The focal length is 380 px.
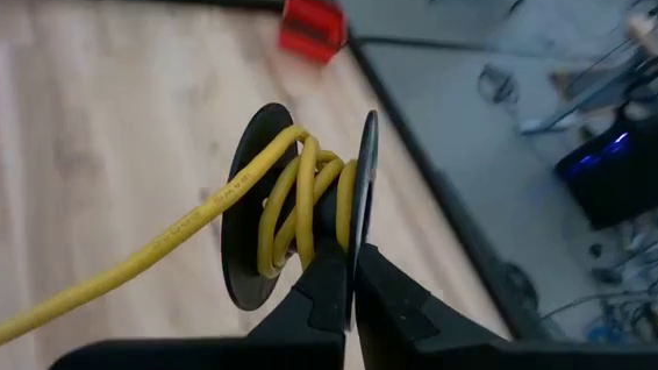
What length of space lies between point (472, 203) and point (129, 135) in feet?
5.783

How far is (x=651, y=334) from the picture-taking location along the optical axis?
2.002 meters

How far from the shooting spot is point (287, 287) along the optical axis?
1.420 feet

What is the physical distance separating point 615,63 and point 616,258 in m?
2.365

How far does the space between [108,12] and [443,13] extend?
9.149ft

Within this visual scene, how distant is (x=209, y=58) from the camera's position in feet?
1.839

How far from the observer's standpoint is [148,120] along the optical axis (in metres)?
0.462

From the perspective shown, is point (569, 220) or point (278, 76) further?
point (569, 220)

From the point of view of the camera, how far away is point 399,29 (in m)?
2.445

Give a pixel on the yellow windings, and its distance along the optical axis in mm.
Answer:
[307,234], 106 mm

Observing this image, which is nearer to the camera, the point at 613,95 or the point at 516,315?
the point at 516,315

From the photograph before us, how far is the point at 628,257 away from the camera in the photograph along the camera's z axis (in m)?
2.267

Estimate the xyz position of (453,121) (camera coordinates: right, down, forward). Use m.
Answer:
(0.714, -0.362, 2.201)

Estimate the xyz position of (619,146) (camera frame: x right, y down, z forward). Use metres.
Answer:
(1.580, -0.211, 2.112)

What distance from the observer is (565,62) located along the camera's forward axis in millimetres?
3408

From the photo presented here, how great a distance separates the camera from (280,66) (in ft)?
2.030

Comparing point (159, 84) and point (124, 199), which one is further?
point (159, 84)

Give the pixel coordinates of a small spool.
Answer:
(248, 220)

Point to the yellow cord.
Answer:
(304, 204)
